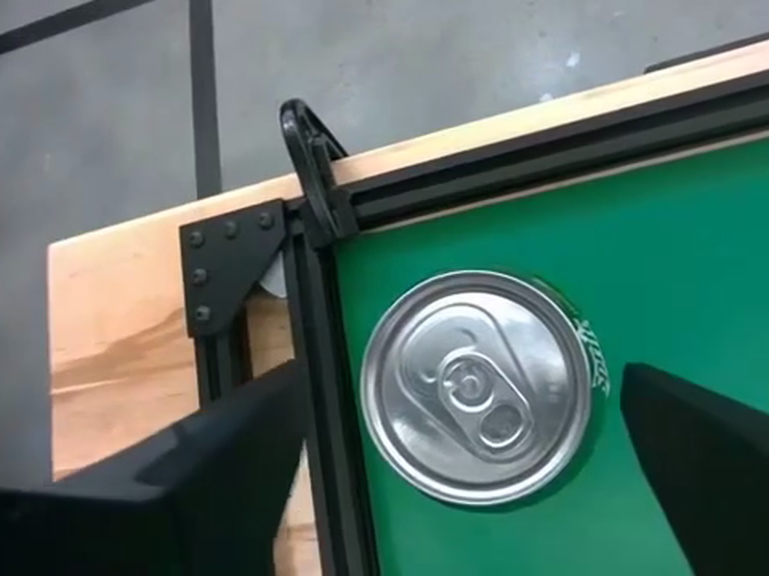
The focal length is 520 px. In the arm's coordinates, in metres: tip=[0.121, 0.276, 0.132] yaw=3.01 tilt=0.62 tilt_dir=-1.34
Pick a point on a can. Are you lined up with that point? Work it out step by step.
Can: pixel (484, 370)
Going straight down, the gripper lands at: (473, 384)
Gap right in the image ≈ 0.003 m
Gap up in the image ≈ 0.003 m
Image right, in the arm's axes = (cos(yaw), sin(yaw)) = (cos(3.01), sin(3.01)) = (-0.991, 0.131)
Image up, in the arm's axes = (-sin(yaw), cos(yaw)) = (-0.131, -0.991)
Move = gap right · image right + gap up · image up = 0.003 · (-0.991, 0.131) + 0.003 · (-0.131, -0.991) = (-0.003, -0.003) m
Goal = tip + move = (0.121, 0.276) + (-0.003, -0.003) = (0.118, 0.273) m
Distance to move = √((-0.003)² + (-0.003)²) = 0.004 m
Lined up (within 0.02 m)? 0.004 < 0.02, so yes
